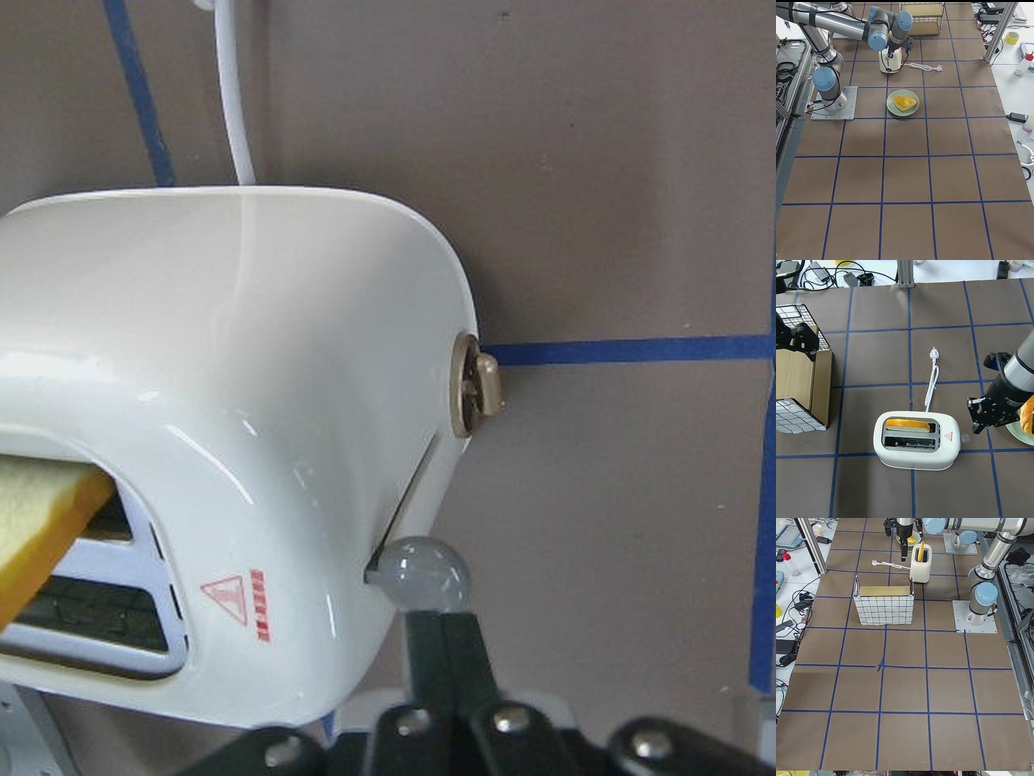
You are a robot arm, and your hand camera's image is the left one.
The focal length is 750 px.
- Guess how far the translucent lever knob at (x=422, y=573) is from the lens. Reply in plain English.
- I'd say 19.0 cm.
- How far back from the lens is point (x=658, y=265)? Reply in plain English.
- 28.1 cm or so.
- Point (x=536, y=729) and point (x=157, y=392): which is further from the camera? Reply in plain English.
- It's point (x=157, y=392).
- Of point (x=324, y=536) and point (x=732, y=651), which lies nearer to the camera? Reply in plain English.
- The closer one is point (x=324, y=536).
